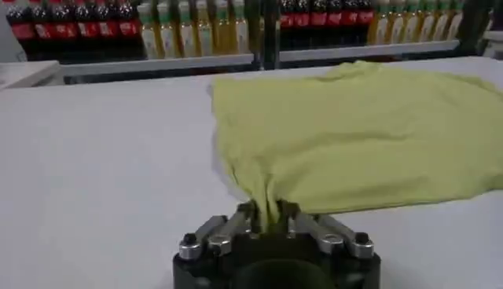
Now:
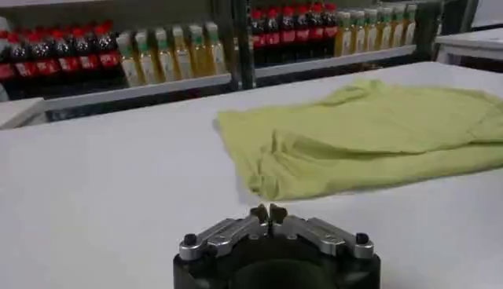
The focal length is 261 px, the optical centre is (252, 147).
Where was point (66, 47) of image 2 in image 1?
[86, 11]
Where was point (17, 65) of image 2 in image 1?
[37, 26]
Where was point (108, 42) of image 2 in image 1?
[128, 10]
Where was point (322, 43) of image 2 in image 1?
[355, 29]
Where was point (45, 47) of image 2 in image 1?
[66, 10]
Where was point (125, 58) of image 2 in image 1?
[145, 28]
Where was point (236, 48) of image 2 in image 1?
[262, 28]
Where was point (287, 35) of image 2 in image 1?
[317, 18]
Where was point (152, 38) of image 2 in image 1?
[175, 9]
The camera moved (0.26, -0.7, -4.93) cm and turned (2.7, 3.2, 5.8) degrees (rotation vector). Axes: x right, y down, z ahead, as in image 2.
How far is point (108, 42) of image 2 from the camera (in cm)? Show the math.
In image 1: (128, 10)
Lens distortion: small
With the camera's turn undone = (128, 10) rotated by (-2.7, -3.2, -5.8) degrees = (100, 35)
Parallax in x = 100 - 108 = -8 px, too small to triangulate
Estimated depth ≈ 98.2 cm
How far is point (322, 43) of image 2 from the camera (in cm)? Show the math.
In image 1: (355, 29)
Lens distortion: small
With the camera's turn undone = (355, 29) rotated by (-2.7, -3.2, -5.8) degrees = (325, 37)
Parallax in y = 37 - 43 = -6 px, too small to triangulate
Estimated depth ≈ 121.6 cm
